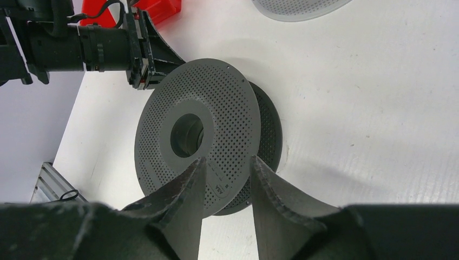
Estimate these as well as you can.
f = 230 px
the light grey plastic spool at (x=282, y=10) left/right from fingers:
Right 7 centimeters.
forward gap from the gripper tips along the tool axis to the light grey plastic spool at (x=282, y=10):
25 centimeters.
